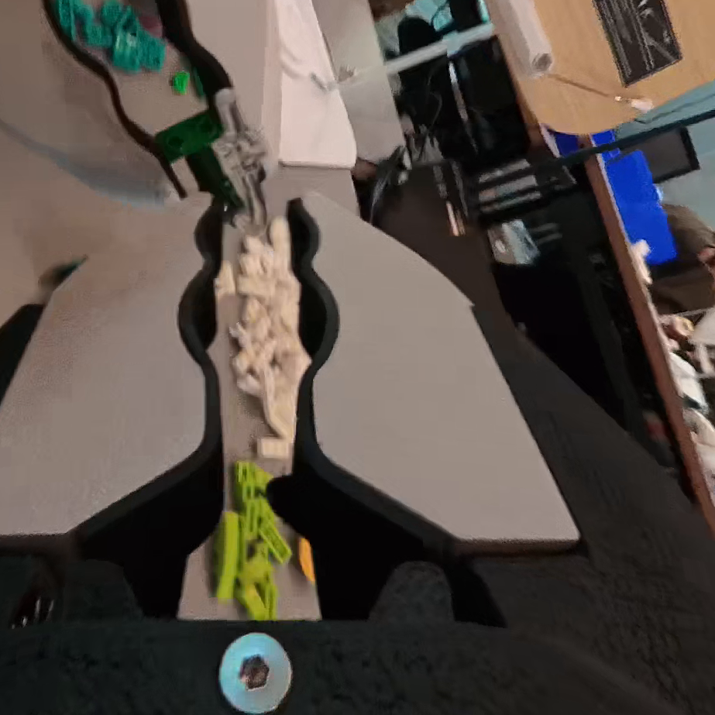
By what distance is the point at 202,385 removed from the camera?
81 millimetres

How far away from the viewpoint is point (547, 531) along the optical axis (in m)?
0.073

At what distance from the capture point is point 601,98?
0.442m

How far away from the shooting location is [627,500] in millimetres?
77

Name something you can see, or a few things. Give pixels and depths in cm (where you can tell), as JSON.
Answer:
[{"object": "clear stem", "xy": [242, 152]}, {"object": "green brick", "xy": [186, 139], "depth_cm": 13.8}]

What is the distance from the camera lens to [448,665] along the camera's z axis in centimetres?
5.8

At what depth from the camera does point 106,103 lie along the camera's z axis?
0.120 metres

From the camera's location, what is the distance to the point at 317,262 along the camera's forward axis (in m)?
0.103
